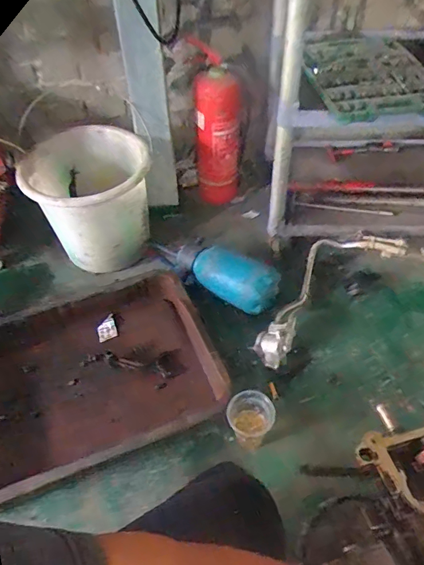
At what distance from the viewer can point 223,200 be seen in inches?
55.52

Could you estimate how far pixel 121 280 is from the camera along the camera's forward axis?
117.4 cm

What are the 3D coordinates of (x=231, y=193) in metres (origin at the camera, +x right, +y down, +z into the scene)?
(0.064, -0.286, 1.397)

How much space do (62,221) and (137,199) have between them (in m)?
0.179

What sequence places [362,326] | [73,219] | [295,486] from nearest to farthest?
1. [295,486]
2. [73,219]
3. [362,326]

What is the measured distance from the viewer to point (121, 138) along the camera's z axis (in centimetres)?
106.1

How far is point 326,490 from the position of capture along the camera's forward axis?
83.9 centimetres

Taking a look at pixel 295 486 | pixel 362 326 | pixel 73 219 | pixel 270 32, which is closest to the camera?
pixel 295 486

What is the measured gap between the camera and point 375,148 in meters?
1.393

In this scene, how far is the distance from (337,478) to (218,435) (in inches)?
9.69

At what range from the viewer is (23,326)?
99.5 cm

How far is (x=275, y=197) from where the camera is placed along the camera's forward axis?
1.138m

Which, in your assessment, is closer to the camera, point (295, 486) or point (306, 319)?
point (295, 486)

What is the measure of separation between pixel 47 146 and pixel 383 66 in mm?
863

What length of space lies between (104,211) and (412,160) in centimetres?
105.1

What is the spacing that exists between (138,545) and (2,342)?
0.827 m

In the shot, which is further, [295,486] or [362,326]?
[362,326]

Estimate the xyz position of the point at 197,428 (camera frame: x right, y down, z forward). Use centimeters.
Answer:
(-3.0, 30.3, 90.5)

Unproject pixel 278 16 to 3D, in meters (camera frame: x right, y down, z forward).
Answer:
(0.176, -0.710, 1.160)

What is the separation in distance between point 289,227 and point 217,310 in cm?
31.0

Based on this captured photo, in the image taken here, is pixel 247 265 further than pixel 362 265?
No

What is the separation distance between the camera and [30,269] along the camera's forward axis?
1153mm

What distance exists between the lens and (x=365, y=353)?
104.7cm
